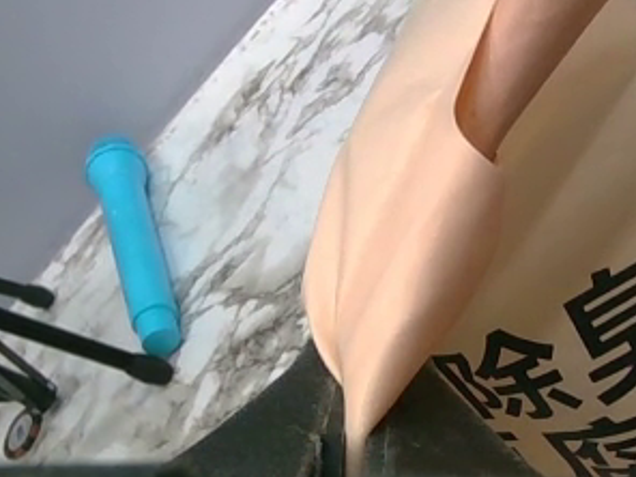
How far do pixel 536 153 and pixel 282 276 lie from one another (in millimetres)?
415

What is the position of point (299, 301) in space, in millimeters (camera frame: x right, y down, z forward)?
(-10, 38, 517)

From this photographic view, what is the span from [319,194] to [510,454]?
0.480 m

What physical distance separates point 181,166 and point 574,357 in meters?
0.583

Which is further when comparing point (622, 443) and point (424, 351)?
point (622, 443)

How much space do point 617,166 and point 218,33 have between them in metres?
0.648

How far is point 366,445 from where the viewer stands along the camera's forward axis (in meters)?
0.085

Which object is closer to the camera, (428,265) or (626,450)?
(428,265)

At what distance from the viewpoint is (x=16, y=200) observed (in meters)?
0.746

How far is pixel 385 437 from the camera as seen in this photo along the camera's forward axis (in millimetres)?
87

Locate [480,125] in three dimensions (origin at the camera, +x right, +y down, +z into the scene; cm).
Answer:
(2.0, -1.4, 9.9)

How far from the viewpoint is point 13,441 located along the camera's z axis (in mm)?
652

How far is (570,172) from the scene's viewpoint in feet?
0.445

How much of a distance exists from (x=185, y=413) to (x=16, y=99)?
32.2 cm

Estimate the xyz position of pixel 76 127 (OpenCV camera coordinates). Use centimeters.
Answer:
(-20.3, -9.5, 73.8)

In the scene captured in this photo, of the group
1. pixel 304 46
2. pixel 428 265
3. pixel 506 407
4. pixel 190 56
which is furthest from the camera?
pixel 190 56

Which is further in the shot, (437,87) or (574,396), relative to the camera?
(574,396)

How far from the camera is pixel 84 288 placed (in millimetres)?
705

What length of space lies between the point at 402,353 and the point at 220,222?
0.533 m

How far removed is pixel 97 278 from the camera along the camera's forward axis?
2.287ft

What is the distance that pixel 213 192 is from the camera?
2.121 ft

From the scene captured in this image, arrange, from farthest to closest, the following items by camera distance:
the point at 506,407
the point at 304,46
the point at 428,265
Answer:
the point at 304,46
the point at 506,407
the point at 428,265

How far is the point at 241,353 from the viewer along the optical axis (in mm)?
531
